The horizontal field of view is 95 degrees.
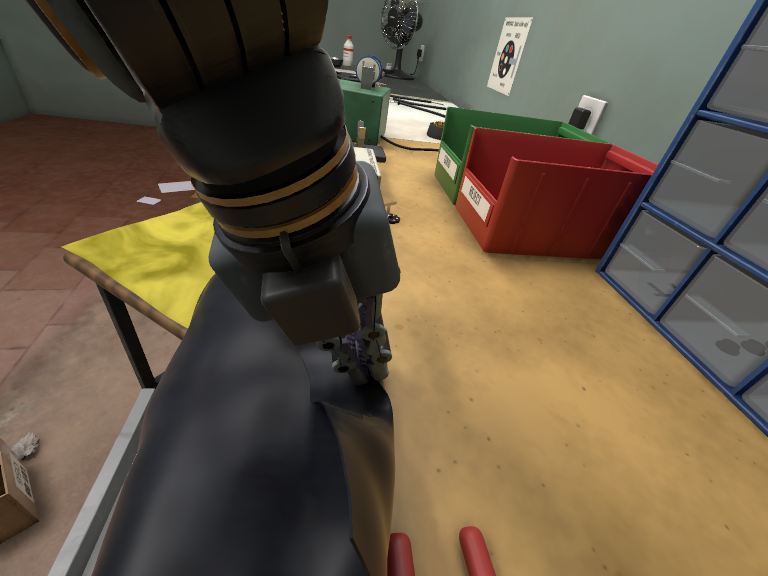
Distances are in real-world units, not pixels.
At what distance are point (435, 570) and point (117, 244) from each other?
0.734 m

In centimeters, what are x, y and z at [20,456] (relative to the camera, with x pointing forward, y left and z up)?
(86.9, 90.0, -41.7)

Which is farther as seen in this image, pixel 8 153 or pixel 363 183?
pixel 8 153

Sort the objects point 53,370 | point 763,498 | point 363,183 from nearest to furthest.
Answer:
point 363,183 → point 763,498 → point 53,370

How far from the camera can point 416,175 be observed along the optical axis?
2.252 feet

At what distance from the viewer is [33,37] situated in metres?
2.659

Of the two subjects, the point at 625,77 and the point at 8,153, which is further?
the point at 8,153

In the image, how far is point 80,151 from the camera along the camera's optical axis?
2.452 meters

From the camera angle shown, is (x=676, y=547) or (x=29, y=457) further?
(x=29, y=457)

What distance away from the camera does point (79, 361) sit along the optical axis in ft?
3.682

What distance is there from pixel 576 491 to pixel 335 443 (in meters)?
0.160

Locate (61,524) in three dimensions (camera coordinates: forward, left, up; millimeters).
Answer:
(786, 722, -529)

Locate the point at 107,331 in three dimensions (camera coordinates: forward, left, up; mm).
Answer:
(1233, 971, -153)

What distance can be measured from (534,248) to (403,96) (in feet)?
4.115

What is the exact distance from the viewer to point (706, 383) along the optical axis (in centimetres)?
32.7

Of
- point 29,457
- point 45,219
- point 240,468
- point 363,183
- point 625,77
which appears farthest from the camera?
point 45,219

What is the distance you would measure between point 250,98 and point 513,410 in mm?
266

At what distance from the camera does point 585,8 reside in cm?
79.6

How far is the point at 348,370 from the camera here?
0.249 m

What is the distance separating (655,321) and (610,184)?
168mm

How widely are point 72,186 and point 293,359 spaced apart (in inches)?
100.33

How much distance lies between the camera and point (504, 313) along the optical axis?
0.370 meters

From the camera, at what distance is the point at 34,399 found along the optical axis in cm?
100.4
